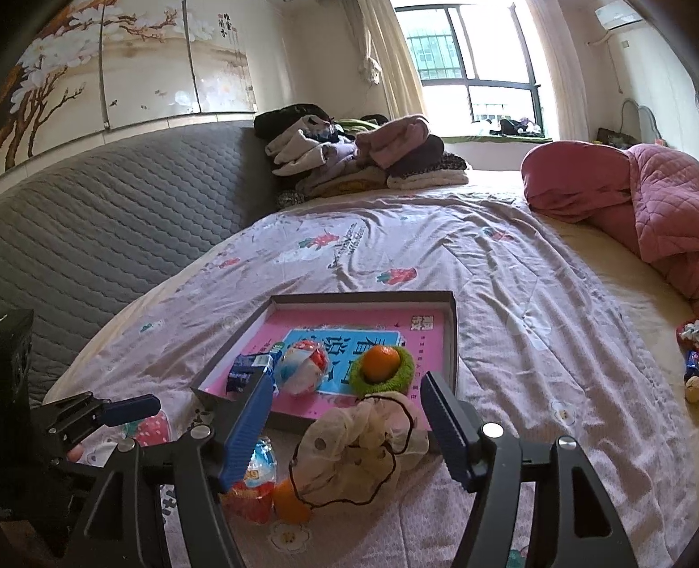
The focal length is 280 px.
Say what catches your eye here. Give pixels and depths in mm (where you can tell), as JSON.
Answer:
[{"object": "grey padded headboard", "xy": [105, 224]}, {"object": "scrunchie", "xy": [360, 453], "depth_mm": 175}]

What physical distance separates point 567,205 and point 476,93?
304.5cm

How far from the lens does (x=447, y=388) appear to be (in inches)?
3.88

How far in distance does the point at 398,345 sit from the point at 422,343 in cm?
3.0

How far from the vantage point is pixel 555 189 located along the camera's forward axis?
59.3 cm

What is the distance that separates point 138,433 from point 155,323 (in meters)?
0.322

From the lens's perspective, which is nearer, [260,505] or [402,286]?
[260,505]

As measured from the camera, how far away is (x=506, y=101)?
2425mm

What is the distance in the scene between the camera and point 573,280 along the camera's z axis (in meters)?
0.333

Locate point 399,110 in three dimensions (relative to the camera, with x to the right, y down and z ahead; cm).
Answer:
(46.9, -165.5, 220.9)

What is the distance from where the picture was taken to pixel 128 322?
53.7cm

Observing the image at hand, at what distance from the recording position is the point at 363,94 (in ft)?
7.566

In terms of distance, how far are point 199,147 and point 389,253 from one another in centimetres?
102.9

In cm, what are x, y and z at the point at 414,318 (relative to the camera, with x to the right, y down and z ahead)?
(9.1, 4.7, 37.8)

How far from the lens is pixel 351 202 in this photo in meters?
0.987

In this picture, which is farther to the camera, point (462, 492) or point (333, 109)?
point (333, 109)

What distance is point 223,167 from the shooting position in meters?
1.120

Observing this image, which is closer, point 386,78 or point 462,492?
point 462,492
